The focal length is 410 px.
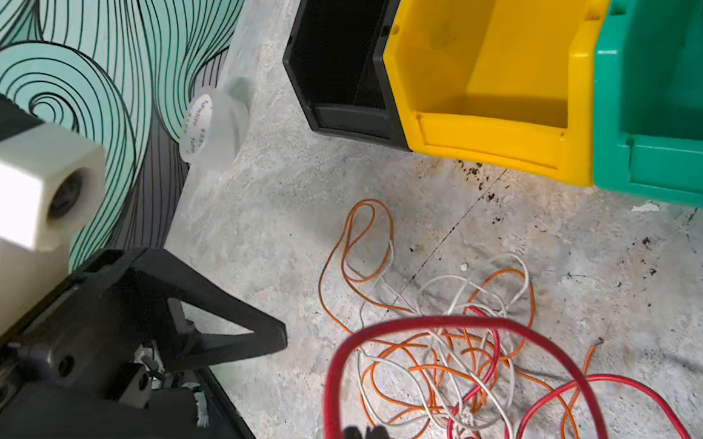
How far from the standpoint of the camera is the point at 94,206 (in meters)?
0.15

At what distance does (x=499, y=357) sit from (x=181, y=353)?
17.8 centimetres

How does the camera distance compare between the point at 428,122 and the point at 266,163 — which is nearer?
the point at 428,122

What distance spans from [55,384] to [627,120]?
9.88 inches

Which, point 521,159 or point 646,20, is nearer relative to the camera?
point 646,20

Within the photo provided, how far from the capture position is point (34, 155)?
13.0 centimetres

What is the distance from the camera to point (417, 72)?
0.847 ft

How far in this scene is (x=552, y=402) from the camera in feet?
0.72

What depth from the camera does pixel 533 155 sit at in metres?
0.21

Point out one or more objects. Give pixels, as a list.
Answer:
- thin red cable (443,321)

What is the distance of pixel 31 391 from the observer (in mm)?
142

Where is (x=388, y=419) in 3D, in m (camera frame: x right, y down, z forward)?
(0.027, 0.132, 0.290)

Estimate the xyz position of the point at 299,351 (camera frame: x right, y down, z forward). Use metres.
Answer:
(-0.045, 0.111, 0.370)

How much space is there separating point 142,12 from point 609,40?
0.63 meters

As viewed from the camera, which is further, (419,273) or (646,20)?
(419,273)

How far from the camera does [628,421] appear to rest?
0.19m

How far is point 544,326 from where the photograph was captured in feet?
0.75

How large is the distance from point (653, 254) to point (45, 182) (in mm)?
255
